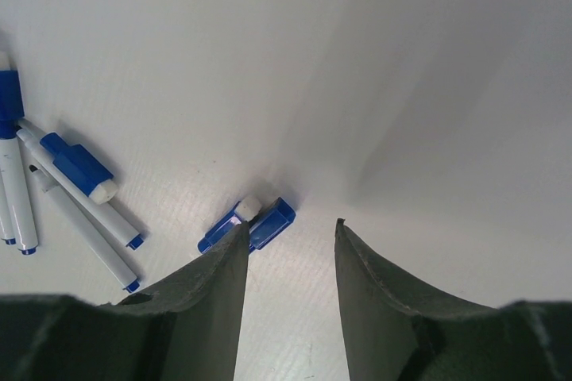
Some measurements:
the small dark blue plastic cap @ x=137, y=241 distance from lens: 0.18 metres.
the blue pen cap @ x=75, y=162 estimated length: 0.03 metres.
